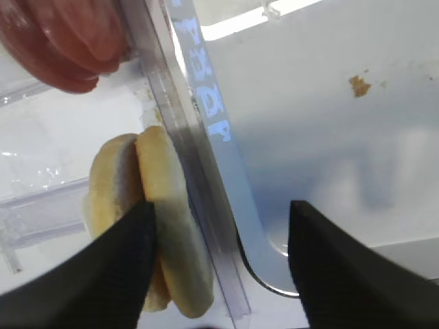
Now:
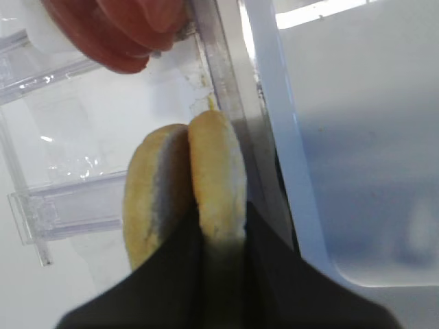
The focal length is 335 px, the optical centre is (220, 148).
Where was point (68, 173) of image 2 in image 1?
[31, 185]
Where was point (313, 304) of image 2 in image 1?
on the gripper
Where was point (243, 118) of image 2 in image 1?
[187, 125]
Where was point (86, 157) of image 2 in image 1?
[47, 169]
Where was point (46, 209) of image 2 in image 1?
[12, 219]
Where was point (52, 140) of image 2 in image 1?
[13, 154]
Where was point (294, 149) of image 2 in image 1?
[228, 149]
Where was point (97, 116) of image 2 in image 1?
[55, 130]
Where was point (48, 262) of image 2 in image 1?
[18, 270]
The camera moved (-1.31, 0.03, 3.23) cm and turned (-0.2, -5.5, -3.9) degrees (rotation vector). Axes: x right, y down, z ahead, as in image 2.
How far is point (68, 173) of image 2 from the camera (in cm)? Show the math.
Match in image 1: (31, 185)
Lens distortion: small
Without the rotation = (31, 185) rotated by (0.2, 5.5, 3.9) degrees = (69, 171)
Shift in y = 171 − 173 = -2 px, too small to triangulate
Depth ≈ 22.9 cm
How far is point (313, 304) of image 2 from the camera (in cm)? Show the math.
Match in image 1: it moves with the camera, so can't triangulate
Depth ≈ 5.8 cm
